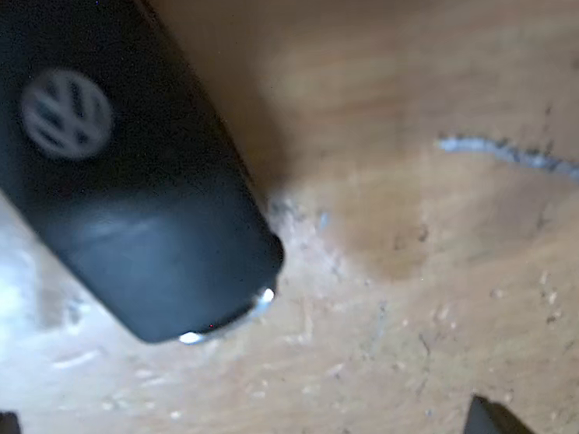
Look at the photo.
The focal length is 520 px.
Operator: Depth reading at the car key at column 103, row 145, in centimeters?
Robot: I'd say 7.3 centimeters.
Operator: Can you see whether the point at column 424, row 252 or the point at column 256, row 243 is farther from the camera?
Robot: That's the point at column 424, row 252.
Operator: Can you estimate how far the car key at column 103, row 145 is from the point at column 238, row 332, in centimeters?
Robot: Approximately 5.7 centimeters.
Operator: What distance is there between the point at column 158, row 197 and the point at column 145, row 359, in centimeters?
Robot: Roughly 4.9 centimeters in a straight line.
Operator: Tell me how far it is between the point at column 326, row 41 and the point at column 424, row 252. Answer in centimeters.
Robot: They're about 5.0 centimeters apart.
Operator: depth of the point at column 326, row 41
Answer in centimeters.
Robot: 8.8 centimeters, roughly.
